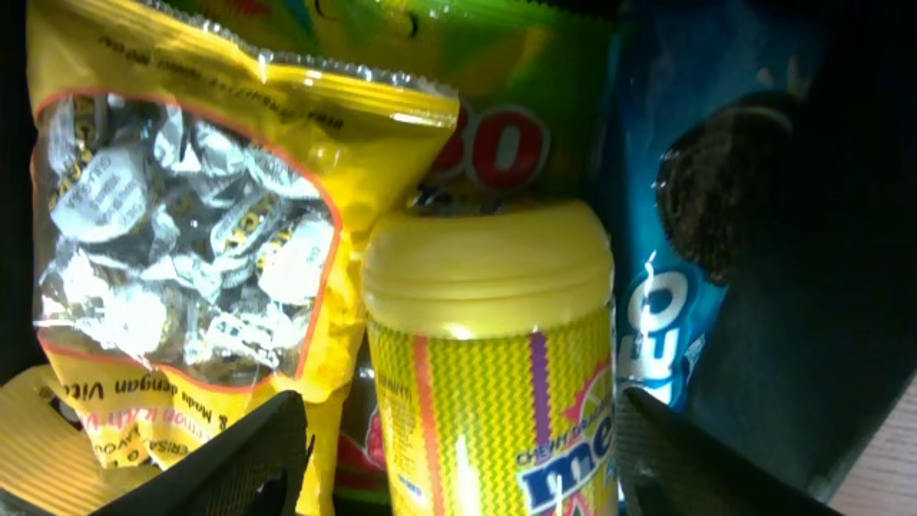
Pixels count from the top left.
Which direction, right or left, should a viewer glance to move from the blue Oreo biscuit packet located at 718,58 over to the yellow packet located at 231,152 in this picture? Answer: left
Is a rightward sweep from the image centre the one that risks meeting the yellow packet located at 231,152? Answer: no
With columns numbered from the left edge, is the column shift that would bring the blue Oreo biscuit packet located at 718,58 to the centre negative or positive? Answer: negative
